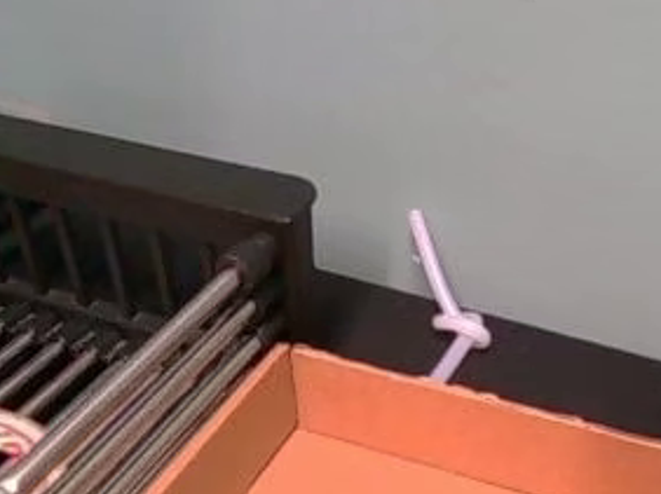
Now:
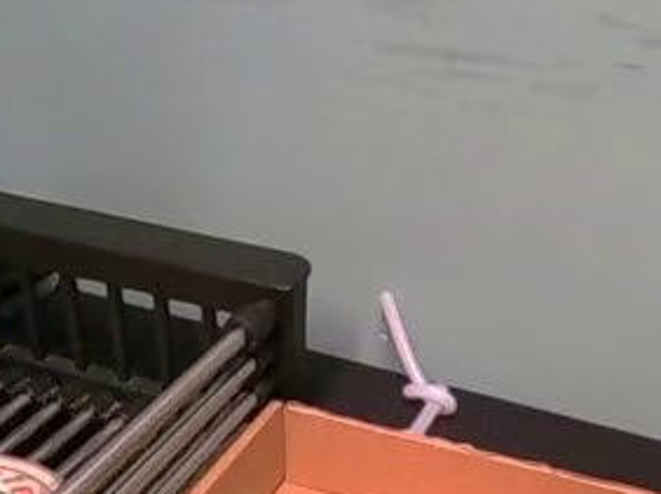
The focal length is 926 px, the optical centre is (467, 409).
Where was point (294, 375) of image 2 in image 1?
[303, 312]
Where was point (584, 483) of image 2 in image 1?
[622, 440]
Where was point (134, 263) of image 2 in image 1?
[124, 193]
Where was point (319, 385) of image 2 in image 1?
[342, 315]
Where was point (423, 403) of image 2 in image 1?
[454, 336]
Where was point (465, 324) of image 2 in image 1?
[502, 246]
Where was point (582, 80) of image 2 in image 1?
out of view
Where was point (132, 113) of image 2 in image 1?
[133, 14]
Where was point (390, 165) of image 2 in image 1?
[412, 66]
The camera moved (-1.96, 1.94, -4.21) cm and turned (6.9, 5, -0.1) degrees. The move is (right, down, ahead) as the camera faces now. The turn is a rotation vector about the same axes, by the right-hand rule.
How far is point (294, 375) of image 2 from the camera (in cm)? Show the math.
Match in image 1: (303, 312)
Lens distortion: small
Corrected for the turn = (303, 312) rotated by (-6.9, -5, 0.1) degrees = (219, 423)
Disparity in x = 219 - 294 = -75 px
Pixels from centre = 219 - 467 = -248 px
Depth = (focal length · move right - pixels from centre · move ahead) / disparity = (926 · (-1.96) - (-248) · (-4.21)) / (-75) = (-1814.96 - 1044.08) / (-75) = -2859.04 / (-75) = 38.1 cm
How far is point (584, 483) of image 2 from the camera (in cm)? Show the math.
Match in image 1: (622, 440)
Lens distortion: small
Corrected for the turn = (622, 440) rotated by (-6.9, -5, 0.1) degrees = (541, 552)
Disparity in y = 552 - 483 = 69 px
Pixels from centre = 552 - 409 = 143 px
Depth = (focal length · move down - pixels from centre · move ahead) / disparity = (926 · 1.94 - 143 · (-4.21)) / 69 = (1796.44 - (-602.03)) / 69 = 2398.47 / 69 = 34.8 cm
